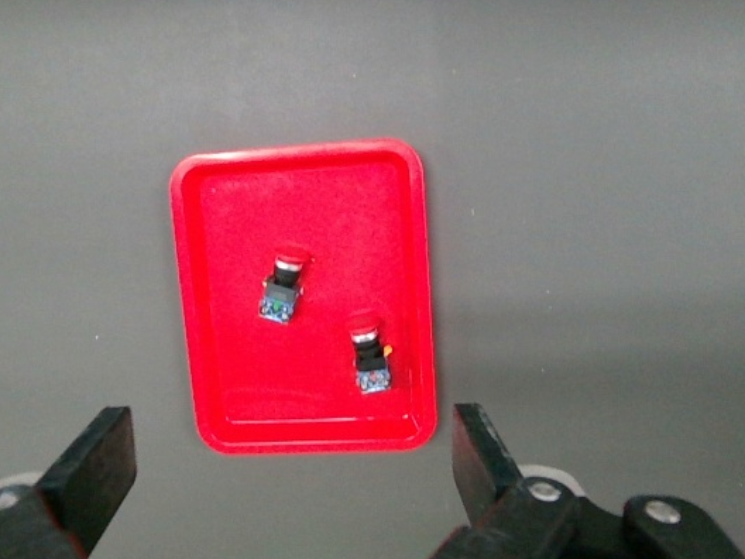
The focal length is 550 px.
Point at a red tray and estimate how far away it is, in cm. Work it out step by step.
Position in the image: (274, 387)
Edge pixels: (294, 147), (313, 450)
Span in pixels = √((313 - 294)² + (450 - 147)²) = 304 px
Actual span ≈ 32.9 cm
Distance = focal length × actual span / span in pixels = 550 × 32.9 / 304 = 59.5 cm
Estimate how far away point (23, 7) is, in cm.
59.4
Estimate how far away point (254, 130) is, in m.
0.59
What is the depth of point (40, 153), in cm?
61.3
